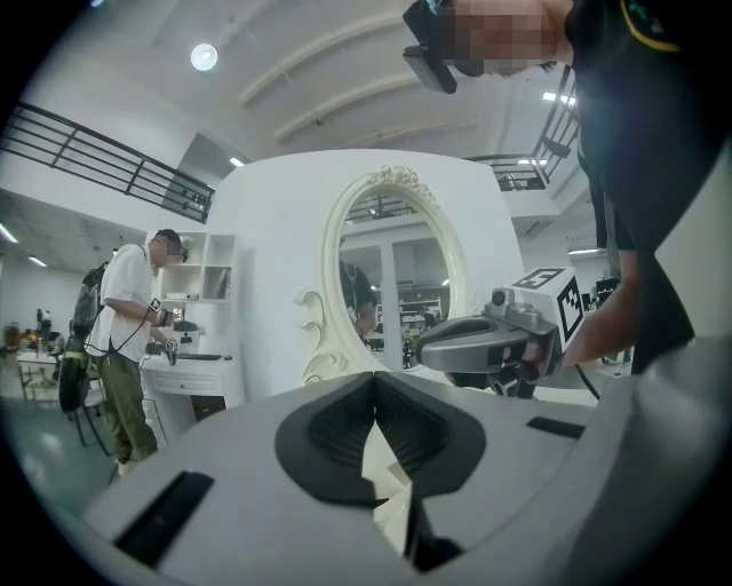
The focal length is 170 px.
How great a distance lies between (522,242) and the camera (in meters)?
2.89

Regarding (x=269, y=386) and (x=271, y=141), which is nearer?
(x=269, y=386)

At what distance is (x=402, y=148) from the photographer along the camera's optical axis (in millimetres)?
4026

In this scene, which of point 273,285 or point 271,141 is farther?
point 271,141

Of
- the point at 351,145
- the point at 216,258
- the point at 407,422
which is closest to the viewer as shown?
the point at 407,422

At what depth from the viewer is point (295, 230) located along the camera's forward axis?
1.48 m

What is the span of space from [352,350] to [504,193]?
3.34 metres

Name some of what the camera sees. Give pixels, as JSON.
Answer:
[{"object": "oval mirror", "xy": [394, 275]}, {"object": "person", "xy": [125, 333]}]

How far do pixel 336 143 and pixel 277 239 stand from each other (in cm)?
444.0

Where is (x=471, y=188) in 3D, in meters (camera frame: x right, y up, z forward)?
(0.641, 0.632, 0.892)

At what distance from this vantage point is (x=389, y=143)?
13.512ft

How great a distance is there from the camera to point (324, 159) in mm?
1493

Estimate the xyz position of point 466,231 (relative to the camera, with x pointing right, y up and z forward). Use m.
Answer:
(0.536, 0.319, 0.854)

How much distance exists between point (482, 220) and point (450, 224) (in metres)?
0.41

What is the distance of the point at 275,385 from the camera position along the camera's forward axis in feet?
4.35

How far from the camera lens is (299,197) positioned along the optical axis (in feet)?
5.02

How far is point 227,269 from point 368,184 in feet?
4.97

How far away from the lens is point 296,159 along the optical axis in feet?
5.43
